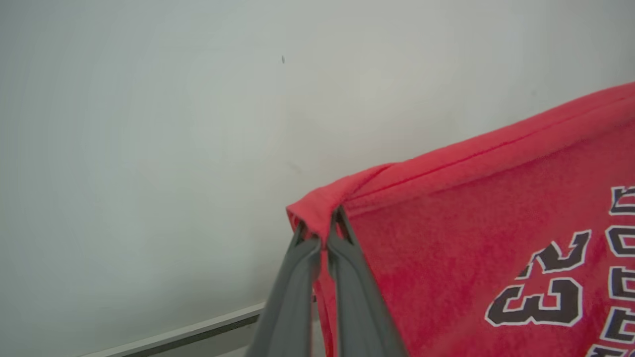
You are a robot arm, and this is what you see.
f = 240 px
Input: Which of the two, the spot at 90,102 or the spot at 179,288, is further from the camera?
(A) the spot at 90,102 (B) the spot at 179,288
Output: B
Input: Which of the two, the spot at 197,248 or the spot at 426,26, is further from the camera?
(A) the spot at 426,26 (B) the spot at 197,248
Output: B
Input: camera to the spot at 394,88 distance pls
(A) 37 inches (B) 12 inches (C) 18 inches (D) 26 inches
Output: B
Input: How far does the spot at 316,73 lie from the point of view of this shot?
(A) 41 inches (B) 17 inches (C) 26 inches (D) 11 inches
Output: D
